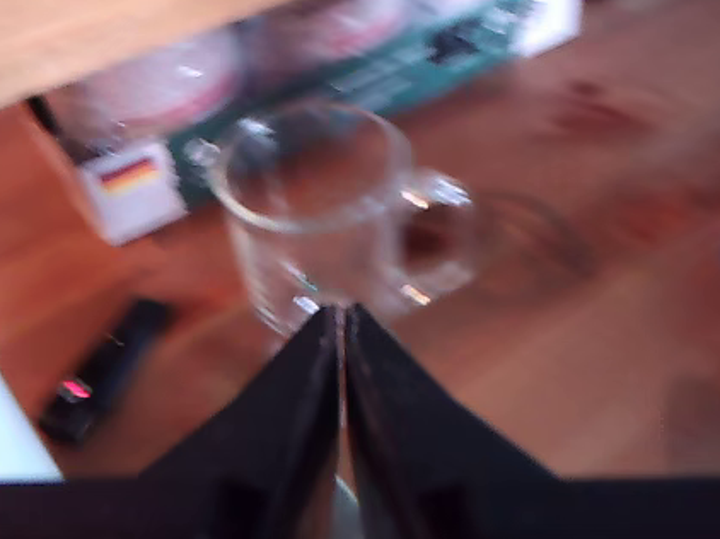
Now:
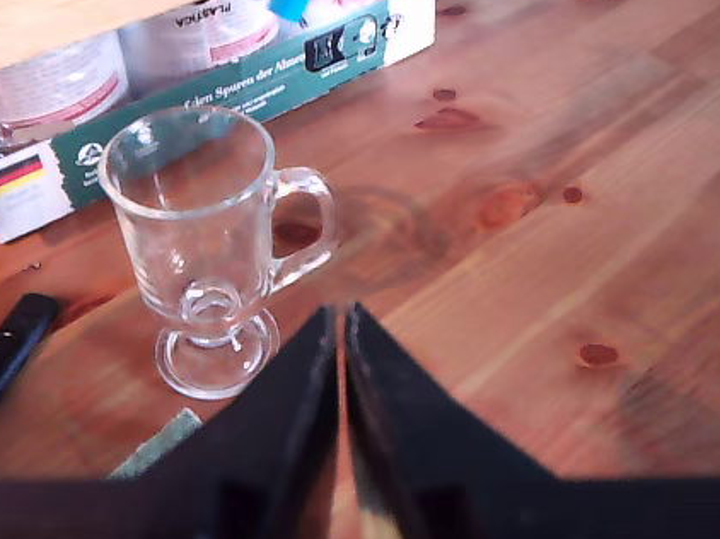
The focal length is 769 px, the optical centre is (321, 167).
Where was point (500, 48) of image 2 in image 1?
[651, 38]
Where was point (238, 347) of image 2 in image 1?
hidden
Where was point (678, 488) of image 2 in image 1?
on the gripper
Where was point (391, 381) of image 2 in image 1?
on the gripper
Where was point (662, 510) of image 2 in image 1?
on the gripper
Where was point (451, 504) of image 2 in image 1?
on the gripper
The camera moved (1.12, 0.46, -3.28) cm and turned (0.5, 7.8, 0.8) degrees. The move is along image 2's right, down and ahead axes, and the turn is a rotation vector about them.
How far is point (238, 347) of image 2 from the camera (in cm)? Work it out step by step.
Same point in image 1: hidden, so can't triangulate
Depth ≈ 35.1 cm
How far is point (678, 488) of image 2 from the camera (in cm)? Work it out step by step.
Same point in image 1: it moves with the camera, so can't triangulate
Depth ≈ 5.6 cm
